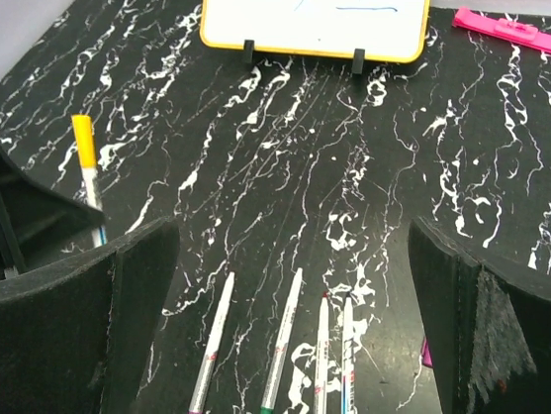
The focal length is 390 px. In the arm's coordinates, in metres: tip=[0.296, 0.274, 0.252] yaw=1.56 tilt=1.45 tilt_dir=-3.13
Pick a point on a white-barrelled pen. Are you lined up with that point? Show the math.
White-barrelled pen: at (198, 399)
Where the gripper would land, going straight down: (341, 337)
Offset right in the picture ≈ -0.122 m
Offset up in the picture ≈ -0.047 m
Picture right, in the arm's axes = (cos(yaw), sin(yaw)) = (cos(1.56), sin(1.56)) = (0.011, 1.000)
Picture up, in the arm's axes = (-sin(yaw), cos(yaw)) = (-1.000, 0.011)
Move = offset right · picture right + offset up · picture up = -0.122 · (0.011, 1.000) + (-0.047) · (-1.000, 0.011) = (0.046, -0.123) m
Target = tip + move = (0.296, 0.274) + (0.046, -0.123) = (0.342, 0.151) m
Length of the move = √(0.046² + (-0.123)²) = 0.131 m
Lined up (within 0.02 m)? 0.131 ≥ 0.02, so no
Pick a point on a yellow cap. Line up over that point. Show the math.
Yellow cap: at (81, 122)
Where the gripper would land, going straight down: (341, 337)
Offset right in the picture ≈ -0.182 m
Offset up in the picture ≈ 0.134 m
Picture right, in the arm's axes = (cos(yaw), sin(yaw)) = (cos(1.56), sin(1.56)) = (0.011, 1.000)
Picture up, in the arm's axes = (-sin(yaw), cos(yaw)) = (-1.000, 0.011)
Move = offset right · picture right + offset up · picture up = -0.182 · (0.011, 1.000) + 0.134 · (-1.000, 0.011) = (-0.136, -0.181) m
Target = tip + move = (0.296, 0.274) + (-0.136, -0.181) = (0.160, 0.093) m
Length of the move = √((-0.136)² + (-0.181)²) = 0.226 m
Already lined up (within 0.02 m)? 0.226 ≥ 0.02, so no
